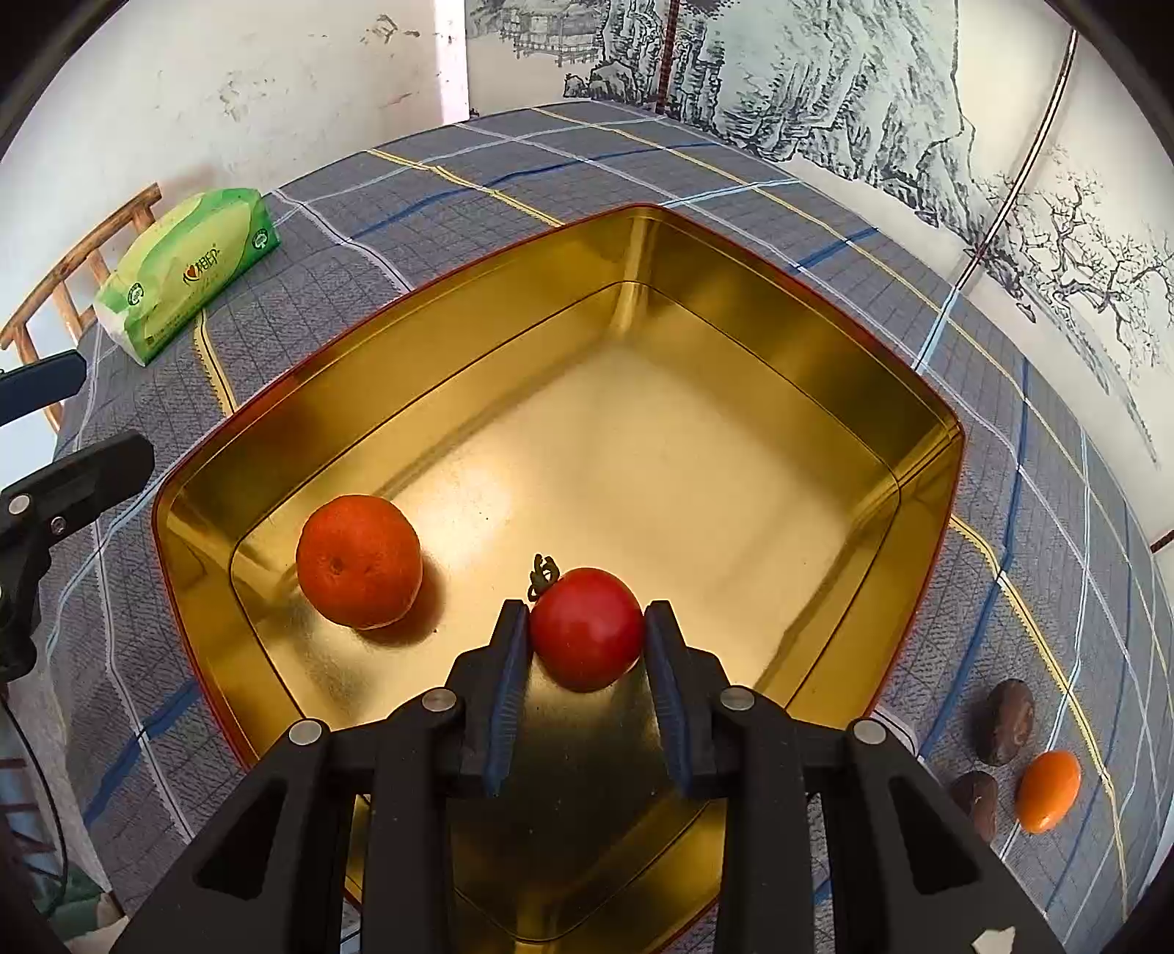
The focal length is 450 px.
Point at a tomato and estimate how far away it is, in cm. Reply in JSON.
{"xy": [588, 628], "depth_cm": 10.3}
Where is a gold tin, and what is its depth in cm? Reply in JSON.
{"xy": [734, 309], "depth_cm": 18.7}
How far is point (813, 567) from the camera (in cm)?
15.1
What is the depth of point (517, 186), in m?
0.277
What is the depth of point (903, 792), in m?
0.048
